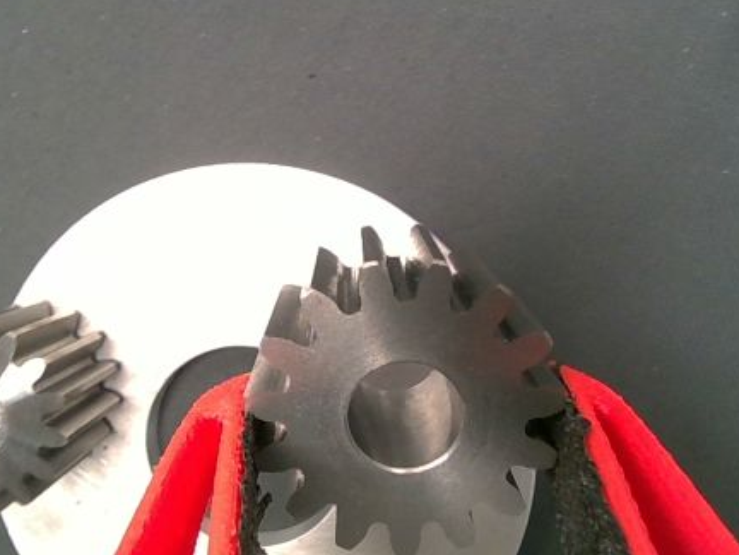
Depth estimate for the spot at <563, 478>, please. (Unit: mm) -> 88mm
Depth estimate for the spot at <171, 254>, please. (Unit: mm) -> 158mm
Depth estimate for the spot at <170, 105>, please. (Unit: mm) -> 161mm
